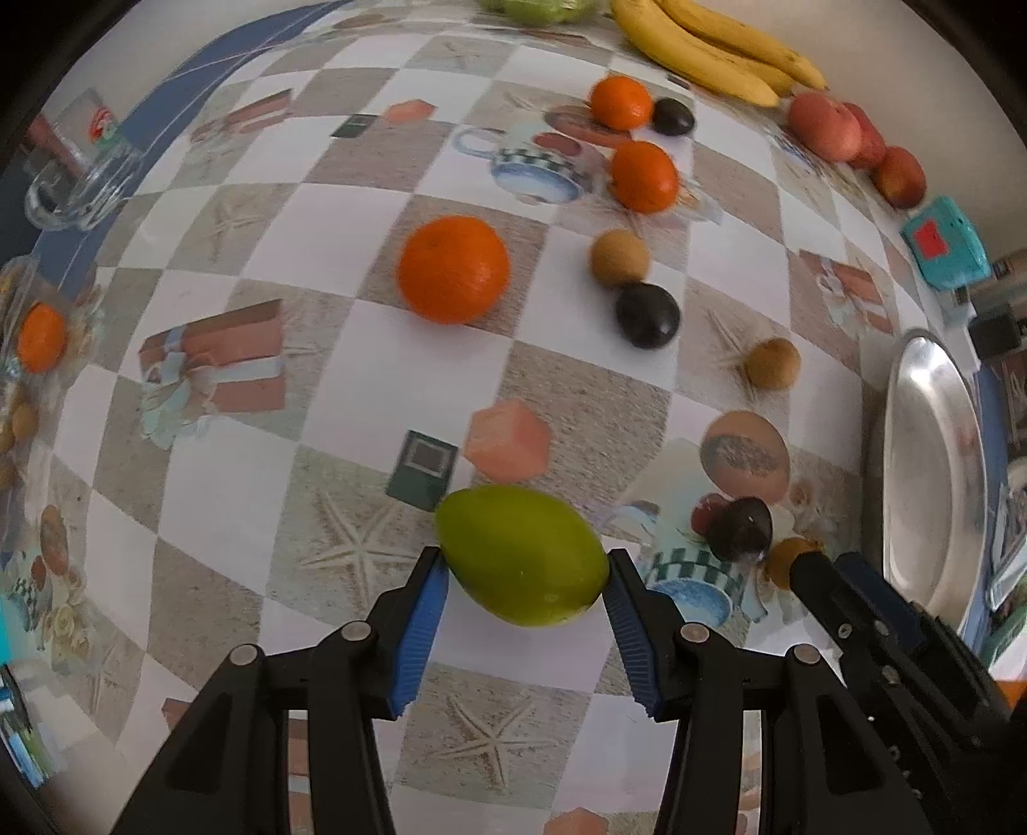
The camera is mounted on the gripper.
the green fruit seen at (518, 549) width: 3.9 centimeters
